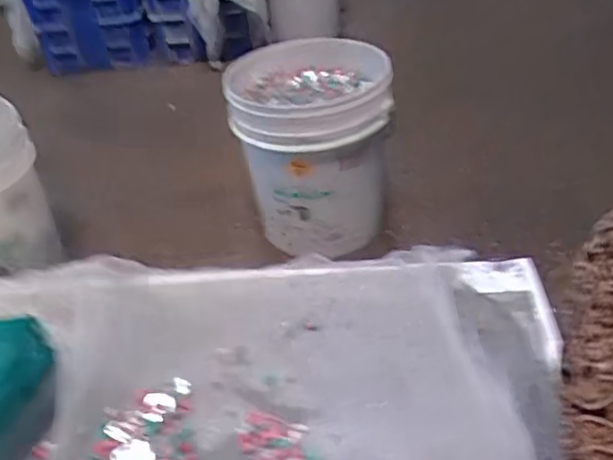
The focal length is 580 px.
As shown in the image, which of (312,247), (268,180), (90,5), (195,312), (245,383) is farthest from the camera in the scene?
(90,5)

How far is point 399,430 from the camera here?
749 millimetres

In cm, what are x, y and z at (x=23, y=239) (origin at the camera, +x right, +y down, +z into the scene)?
(-52.0, 1.7, 107.3)

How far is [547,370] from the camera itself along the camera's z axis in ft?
2.53

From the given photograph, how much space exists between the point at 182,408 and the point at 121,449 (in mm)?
98

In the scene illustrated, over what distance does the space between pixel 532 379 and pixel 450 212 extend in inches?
25.90

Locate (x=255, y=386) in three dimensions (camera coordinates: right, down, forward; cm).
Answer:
(-7.2, 22.0, 82.3)

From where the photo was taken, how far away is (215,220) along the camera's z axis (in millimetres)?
1281

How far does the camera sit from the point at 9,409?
0.73 metres

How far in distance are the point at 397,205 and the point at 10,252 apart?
2.550 feet

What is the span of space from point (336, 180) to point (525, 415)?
54.2 centimetres

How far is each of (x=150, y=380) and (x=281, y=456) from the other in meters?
0.23

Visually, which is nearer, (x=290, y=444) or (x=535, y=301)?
(x=290, y=444)

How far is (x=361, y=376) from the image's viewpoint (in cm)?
82.4

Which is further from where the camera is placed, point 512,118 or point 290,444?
point 512,118

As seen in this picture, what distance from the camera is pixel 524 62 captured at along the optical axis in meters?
1.46

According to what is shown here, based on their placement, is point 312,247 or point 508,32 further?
point 508,32

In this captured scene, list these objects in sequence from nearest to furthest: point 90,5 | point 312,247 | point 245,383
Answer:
point 245,383 → point 312,247 → point 90,5

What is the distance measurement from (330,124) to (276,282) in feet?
0.93

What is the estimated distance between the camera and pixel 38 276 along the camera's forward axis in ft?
3.27

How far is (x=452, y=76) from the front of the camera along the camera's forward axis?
1.26 metres

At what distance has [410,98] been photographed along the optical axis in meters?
1.16

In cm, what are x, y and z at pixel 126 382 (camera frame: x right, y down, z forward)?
(-25.4, 21.5, 82.4)
